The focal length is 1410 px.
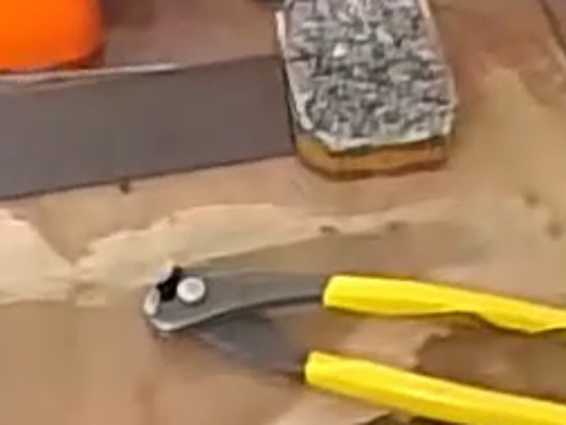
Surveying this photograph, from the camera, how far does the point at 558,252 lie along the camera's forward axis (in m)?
0.498

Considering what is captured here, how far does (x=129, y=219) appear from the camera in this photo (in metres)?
0.507

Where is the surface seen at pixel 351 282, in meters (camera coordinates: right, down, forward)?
(0.023, 0.024, 0.476)

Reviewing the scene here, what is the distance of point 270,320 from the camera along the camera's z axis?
1.566 feet

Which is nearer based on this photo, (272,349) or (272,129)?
(272,349)

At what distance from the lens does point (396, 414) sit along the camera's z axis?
1.485 feet

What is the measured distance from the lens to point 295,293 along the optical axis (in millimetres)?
483

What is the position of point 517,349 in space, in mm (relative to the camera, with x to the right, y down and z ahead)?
(78, 46, 467)

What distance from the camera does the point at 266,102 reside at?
0.521 meters

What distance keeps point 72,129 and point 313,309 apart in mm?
112

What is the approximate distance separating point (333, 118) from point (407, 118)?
0.091ft

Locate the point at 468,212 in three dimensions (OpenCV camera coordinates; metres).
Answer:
(0.067, 0.000, 0.509)

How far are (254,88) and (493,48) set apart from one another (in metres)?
0.105

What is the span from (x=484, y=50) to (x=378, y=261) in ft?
0.375

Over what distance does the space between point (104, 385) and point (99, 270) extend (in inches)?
1.86

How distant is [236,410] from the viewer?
0.457 metres

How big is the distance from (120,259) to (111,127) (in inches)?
2.04

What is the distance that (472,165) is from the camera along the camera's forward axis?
52.2cm

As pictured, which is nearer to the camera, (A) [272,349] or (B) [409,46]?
(A) [272,349]

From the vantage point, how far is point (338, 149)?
50.4 centimetres
